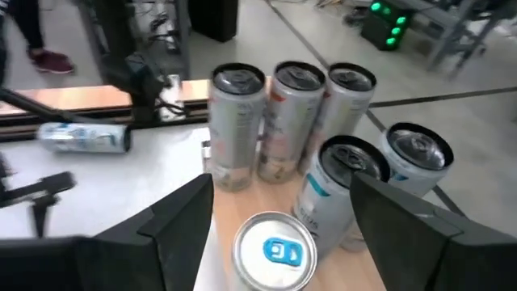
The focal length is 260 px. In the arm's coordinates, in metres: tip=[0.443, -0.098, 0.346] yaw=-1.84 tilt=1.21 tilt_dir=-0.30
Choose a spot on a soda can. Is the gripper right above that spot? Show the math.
Soda can: at (299, 78)
Going straight down, the gripper lands at: (260, 266)
Gap right in the image ≈ 0.036 m
Gap up in the image ≈ 0.178 m
Image right, in the arm's axes = (cos(yaw), sin(yaw)) = (cos(-1.84), sin(-1.84)) = (-0.266, -0.964)
Image up, in the arm's axes = (-sin(yaw), cos(yaw)) = (0.964, -0.266)
Move = gap right · image right + gap up · image up = 0.036 · (-0.266, -0.964) + 0.178 · (0.964, -0.266) = (0.162, -0.082) m
Goal = tip + move = (0.443, -0.098) + (0.162, -0.082) = (0.605, -0.180) m
Length of the move = √(0.162² + (-0.082)²) = 0.182 m
Lined up (within 0.02 m)? 0.182 ≥ 0.02, so no
